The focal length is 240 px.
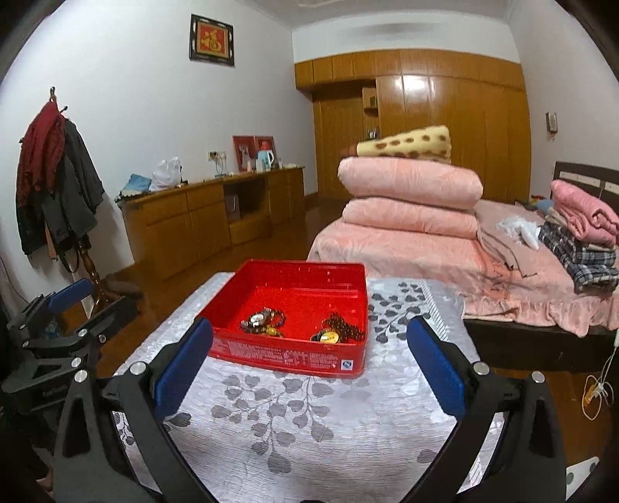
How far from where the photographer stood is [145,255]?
143.4cm

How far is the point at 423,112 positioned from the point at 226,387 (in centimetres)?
349.7

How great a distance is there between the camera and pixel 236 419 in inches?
8.94

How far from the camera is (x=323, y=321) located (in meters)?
0.393

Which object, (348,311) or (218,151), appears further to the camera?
(218,151)

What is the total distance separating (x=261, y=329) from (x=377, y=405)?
22.3cm

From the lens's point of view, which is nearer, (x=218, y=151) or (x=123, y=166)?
(x=123, y=166)

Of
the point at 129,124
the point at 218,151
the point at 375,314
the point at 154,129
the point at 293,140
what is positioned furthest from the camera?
the point at 293,140

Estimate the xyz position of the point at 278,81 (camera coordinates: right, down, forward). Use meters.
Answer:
(-0.470, -2.530, 2.799)

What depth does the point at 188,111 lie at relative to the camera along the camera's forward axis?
5.847 ft

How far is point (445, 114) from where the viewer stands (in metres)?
2.401

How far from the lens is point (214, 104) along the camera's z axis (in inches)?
79.73

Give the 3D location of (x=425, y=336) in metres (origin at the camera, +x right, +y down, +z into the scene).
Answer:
(0.052, 0.037, 0.095)

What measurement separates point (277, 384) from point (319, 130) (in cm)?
426.3

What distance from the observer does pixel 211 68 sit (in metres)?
1.814

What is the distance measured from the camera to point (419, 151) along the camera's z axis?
88.0cm

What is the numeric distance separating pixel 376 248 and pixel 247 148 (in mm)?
2350

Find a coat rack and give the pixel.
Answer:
(58, 186)

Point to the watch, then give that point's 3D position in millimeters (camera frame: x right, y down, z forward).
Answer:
(261, 321), at (-82, 114, 385)
